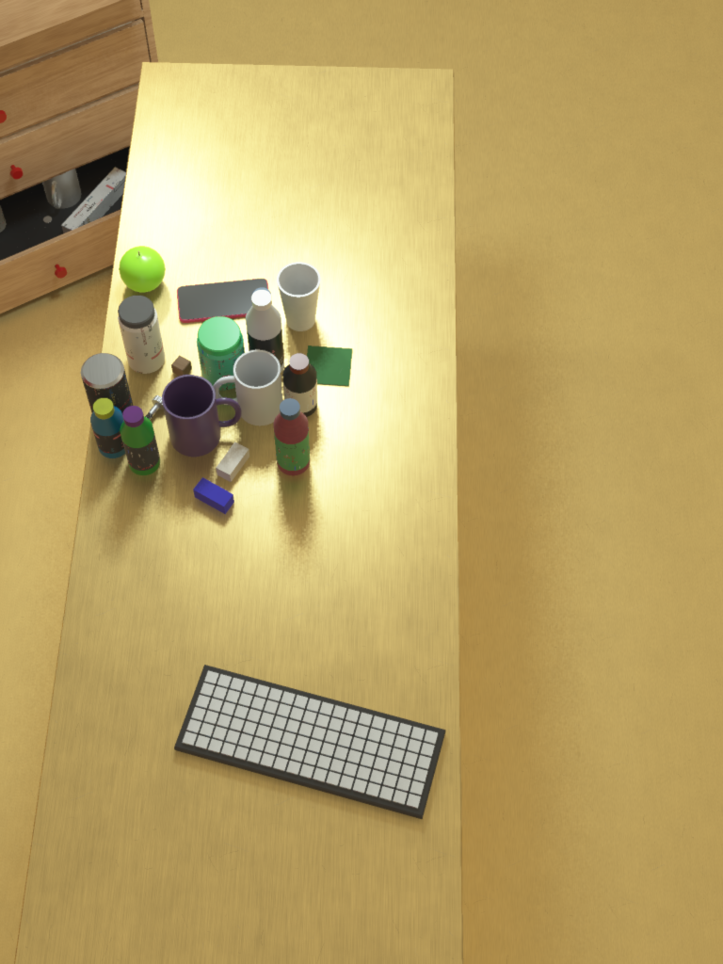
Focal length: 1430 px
Do you know how wide the mug at 192,403 is? Use a full sentence. For the mug at 192,403, the width is 12 centimetres.
So how far away from us is the tile at 330,364 in this picture? Use a full sentence. The camera is separated from the tile at 330,364 by 232 centimetres.
Distance of the mug at 192,403 relative to the tile at 330,364? Use a full sentence. Going straight from the tile at 330,364 to the mug at 192,403 covers 24 centimetres.
Work out how far the block at 214,495 is from the camera's viewpoint. Use a full sentence. From the viewpoint of this photo, the block at 214,495 is 218 centimetres away.
